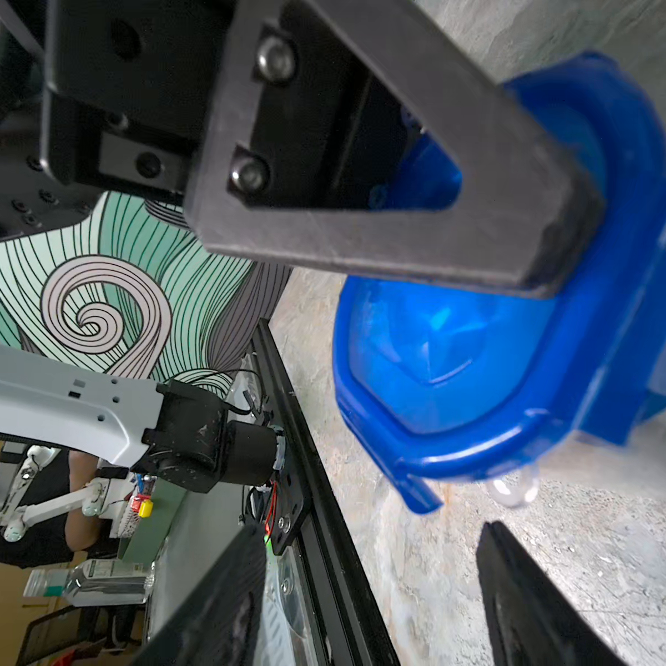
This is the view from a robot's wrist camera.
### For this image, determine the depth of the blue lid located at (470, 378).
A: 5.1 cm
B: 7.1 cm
B: 7.1 cm

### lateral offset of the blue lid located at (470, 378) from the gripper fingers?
2.0 cm right.

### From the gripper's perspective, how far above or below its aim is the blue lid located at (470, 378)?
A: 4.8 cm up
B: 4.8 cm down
A: 4.8 cm up

